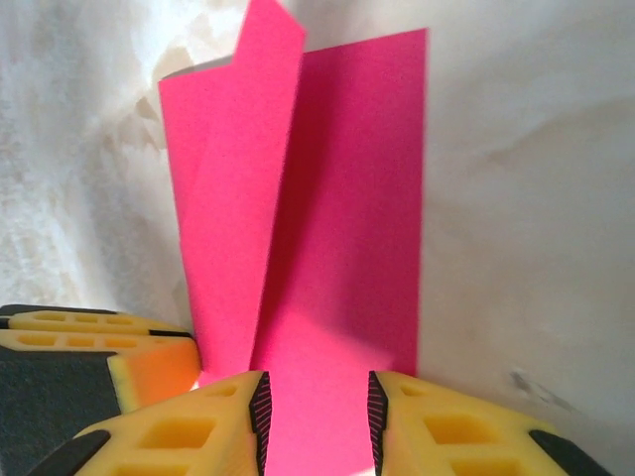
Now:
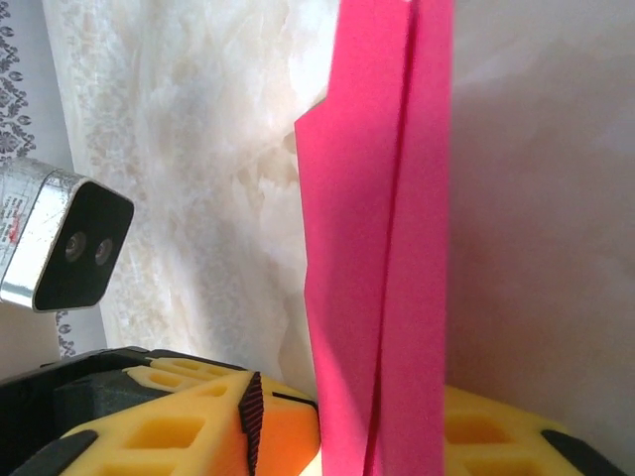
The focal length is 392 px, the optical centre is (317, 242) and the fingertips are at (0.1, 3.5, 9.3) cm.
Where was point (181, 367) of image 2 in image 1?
[45, 320]
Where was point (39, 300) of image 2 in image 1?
out of view
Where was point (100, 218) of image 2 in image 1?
out of view
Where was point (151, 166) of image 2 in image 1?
[24, 144]
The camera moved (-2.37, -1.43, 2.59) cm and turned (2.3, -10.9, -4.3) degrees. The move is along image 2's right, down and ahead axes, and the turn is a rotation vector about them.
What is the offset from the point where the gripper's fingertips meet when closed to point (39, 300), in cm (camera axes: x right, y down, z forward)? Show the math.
In image 1: out of view, so can't triangulate
Estimated depth ≈ 11.6 cm
Right of the camera ≈ -8.4 cm
Down from the camera ≈ 1.8 cm
From the fingertips = (right, down, depth) - fingertips = (-8.4, 1.8, 11.6) - (0.1, 3.5, 9.3) = (-8.5, -1.7, 2.3) cm
Between the fingers? no
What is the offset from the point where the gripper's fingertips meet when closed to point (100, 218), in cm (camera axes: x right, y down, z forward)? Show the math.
In image 1: out of view, so can't triangulate
Estimated depth ≈ 13.5 cm
Right of the camera = (x - centre x) * depth / focal length = (100 - 317) * 13.5 / 392 = -7.5 cm
Down from the camera = (y - centre y) * depth / focal length = (218 - 242) * 13.5 / 392 = -0.8 cm
From the fingertips = (right, down, depth) - fingertips = (-7.5, -0.8, 13.5) - (0.1, 3.5, 9.3) = (-7.6, -4.3, 4.2) cm
Between the fingers? no
